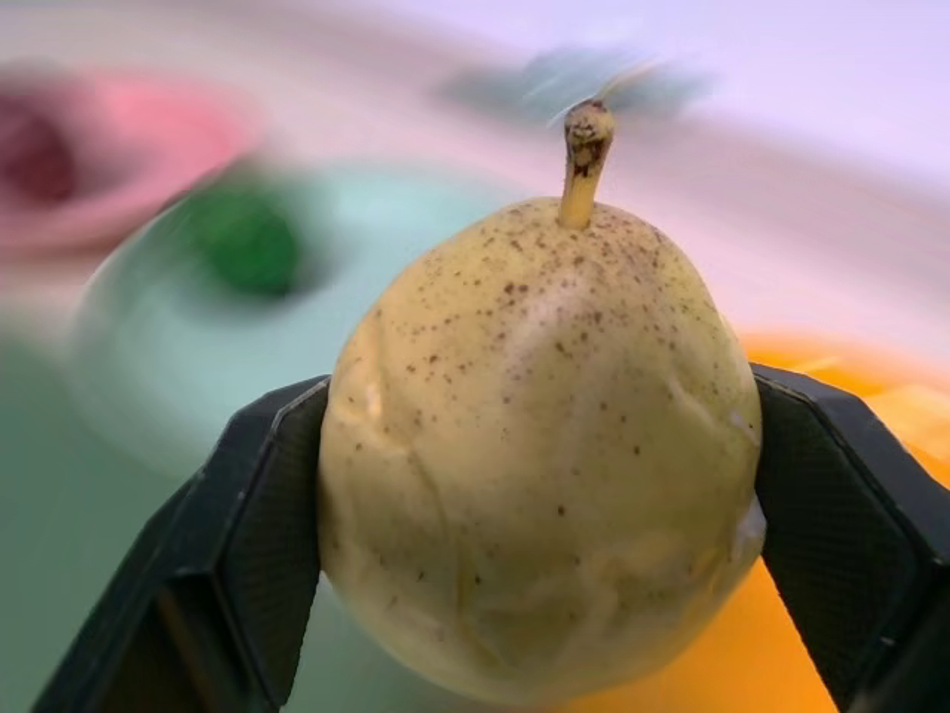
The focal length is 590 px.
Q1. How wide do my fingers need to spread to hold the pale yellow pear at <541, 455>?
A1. 2.5 inches

